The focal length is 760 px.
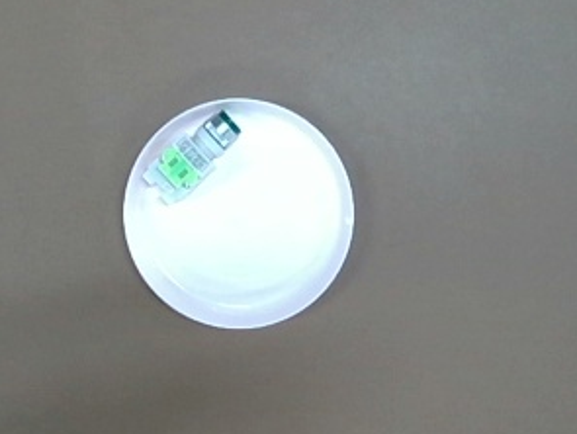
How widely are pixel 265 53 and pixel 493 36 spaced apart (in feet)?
0.60

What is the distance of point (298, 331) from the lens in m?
0.63

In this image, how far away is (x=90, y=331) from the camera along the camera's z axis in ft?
2.06

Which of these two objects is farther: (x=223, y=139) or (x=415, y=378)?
(x=415, y=378)

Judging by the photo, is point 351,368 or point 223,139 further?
point 351,368

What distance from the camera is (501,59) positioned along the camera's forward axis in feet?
2.03

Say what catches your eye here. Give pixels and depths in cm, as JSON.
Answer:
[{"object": "pink plate", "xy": [276, 251], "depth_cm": 62.1}]

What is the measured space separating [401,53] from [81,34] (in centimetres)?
25.9

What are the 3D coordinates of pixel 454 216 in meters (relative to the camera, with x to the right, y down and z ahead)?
(0.135, 0.000, 0.626)

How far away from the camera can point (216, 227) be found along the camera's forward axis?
62.1cm

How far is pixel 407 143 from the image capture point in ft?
2.04

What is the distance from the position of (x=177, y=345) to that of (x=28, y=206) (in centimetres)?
16.9

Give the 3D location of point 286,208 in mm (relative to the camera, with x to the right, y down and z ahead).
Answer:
(-2, -7, 619)

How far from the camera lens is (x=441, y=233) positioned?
0.63 metres

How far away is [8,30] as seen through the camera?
61.2 centimetres

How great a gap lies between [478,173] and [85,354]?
35.9 cm

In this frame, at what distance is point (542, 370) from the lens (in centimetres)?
63.4
